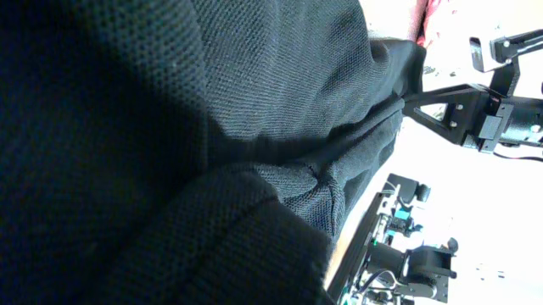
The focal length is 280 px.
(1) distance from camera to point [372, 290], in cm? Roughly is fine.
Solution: 50 cm
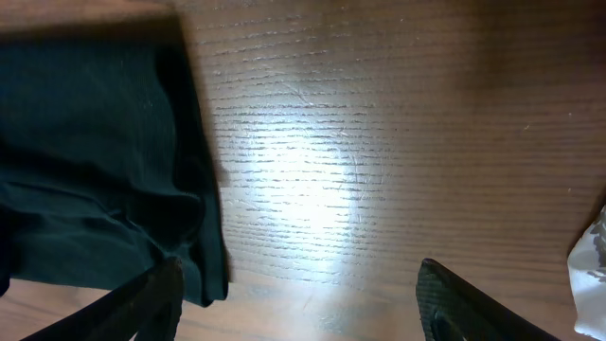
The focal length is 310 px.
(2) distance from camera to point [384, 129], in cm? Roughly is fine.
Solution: 14 cm
